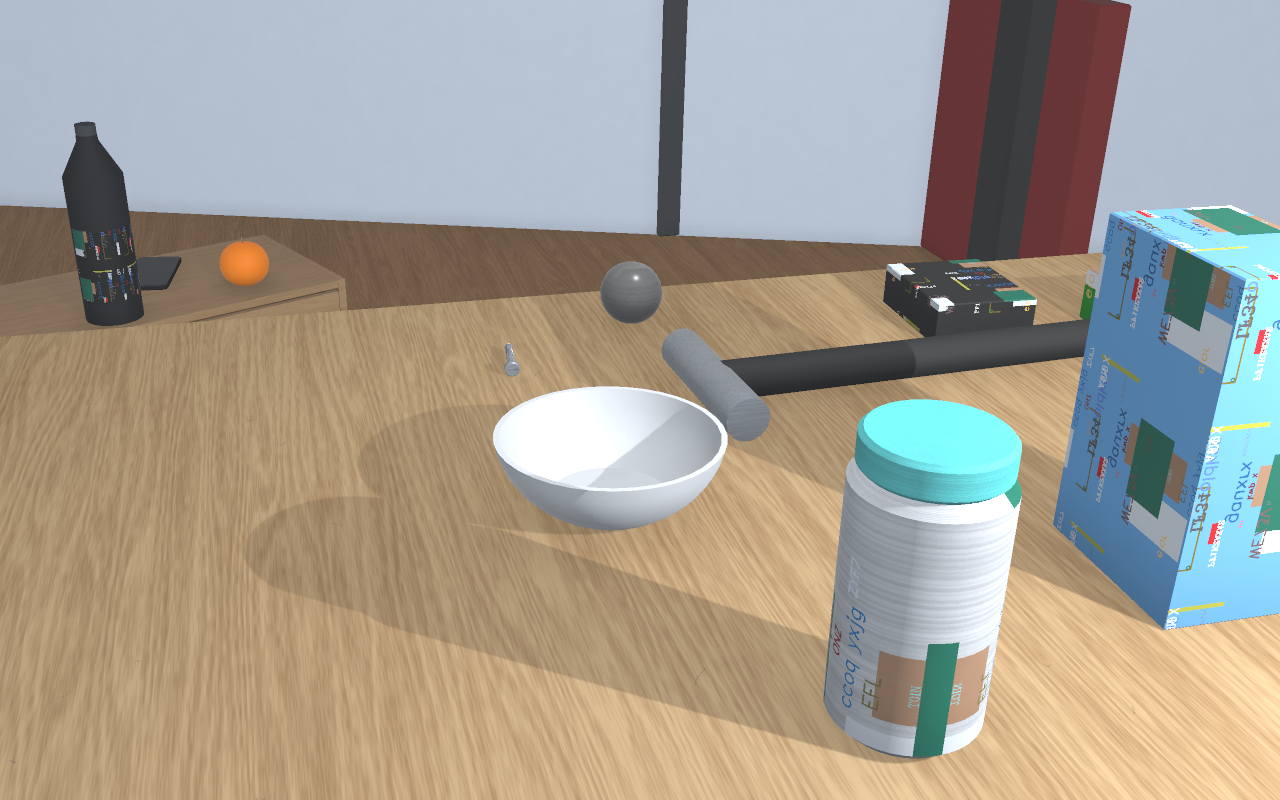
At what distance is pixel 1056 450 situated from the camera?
0.725 meters

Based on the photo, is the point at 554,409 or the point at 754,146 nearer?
the point at 554,409

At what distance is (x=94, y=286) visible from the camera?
200.1 cm

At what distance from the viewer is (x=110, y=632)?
1.796ft

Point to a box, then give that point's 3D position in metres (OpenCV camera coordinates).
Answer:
(1181, 417), at (0.229, 0.007, 0.542)

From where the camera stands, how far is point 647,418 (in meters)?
0.690

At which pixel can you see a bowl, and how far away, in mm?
(610, 454), 689 mm

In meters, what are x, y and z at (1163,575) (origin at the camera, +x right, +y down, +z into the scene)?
(0.230, 0.077, 0.563)

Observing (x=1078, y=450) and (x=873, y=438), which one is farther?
(x=1078, y=450)

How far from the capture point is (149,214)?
4.220 meters

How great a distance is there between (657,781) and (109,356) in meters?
0.515

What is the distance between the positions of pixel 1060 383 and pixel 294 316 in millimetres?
513

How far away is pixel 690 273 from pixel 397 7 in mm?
1216

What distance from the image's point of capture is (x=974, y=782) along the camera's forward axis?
475 mm

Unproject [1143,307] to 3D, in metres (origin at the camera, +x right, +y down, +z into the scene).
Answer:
(0.221, -0.041, 0.561)

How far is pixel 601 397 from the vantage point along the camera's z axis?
2.273 ft

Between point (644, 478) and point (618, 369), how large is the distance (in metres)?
0.154

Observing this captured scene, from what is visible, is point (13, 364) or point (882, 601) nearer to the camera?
point (882, 601)

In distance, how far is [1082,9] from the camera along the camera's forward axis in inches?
125.09
